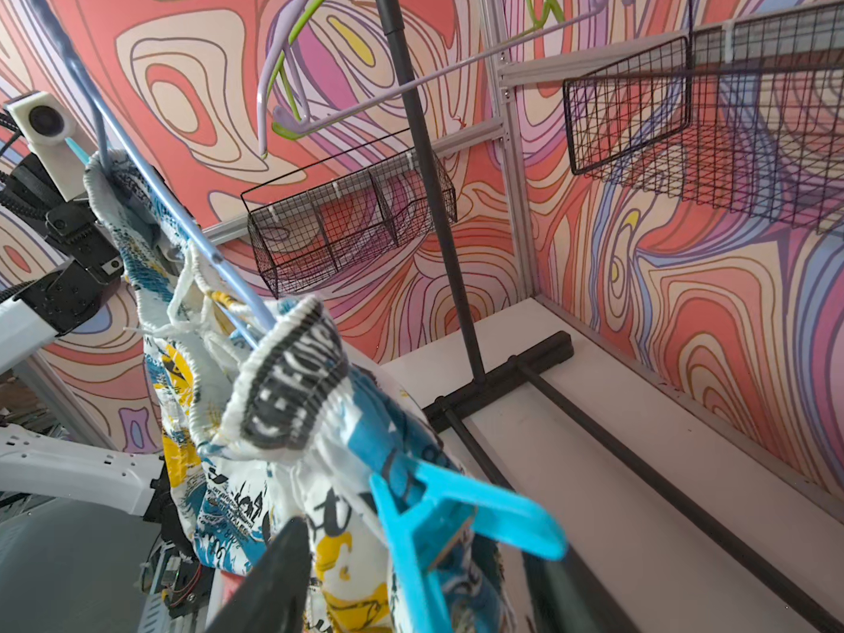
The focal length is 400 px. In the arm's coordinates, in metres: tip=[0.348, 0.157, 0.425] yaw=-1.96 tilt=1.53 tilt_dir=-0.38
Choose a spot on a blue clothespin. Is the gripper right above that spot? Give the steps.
Blue clothespin: pixel (422, 526)
Spot straight below the gripper: (416, 537)
Offset right in the picture ≈ 0.004 m
Offset up in the picture ≈ -0.008 m, after correcting for the viewing angle (in raw pixels, the point is above the landing spot)
Picture right, in the arm's axes = (cos(yaw), sin(yaw)) = (cos(-1.96), sin(-1.96)) = (-0.379, -0.925)
Picture up, in the arm's axes = (-sin(yaw), cos(yaw)) = (0.925, -0.379)
Move = offset right × picture right + offset up × picture up = 0.004 × (-0.379, -0.925) + (-0.008) × (0.925, -0.379) = (-0.009, -0.001) m
Target = tip + move = (0.348, 0.157) + (-0.009, -0.001) = (0.339, 0.156) m
Distance to move = √((-0.009)² + (-0.001)²) = 0.009 m
Lined up (within 0.02 m)? 0.009 < 0.02, so yes
